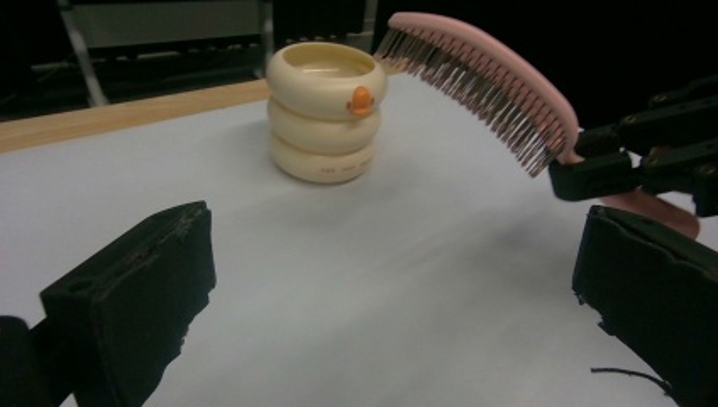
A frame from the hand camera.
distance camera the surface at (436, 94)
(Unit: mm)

523 mm

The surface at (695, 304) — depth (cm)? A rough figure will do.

6 cm

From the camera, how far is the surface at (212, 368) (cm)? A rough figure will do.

20 cm

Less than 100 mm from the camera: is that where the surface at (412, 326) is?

No

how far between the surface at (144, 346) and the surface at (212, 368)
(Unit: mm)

157 mm

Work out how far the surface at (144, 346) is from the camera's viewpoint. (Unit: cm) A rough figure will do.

7 cm

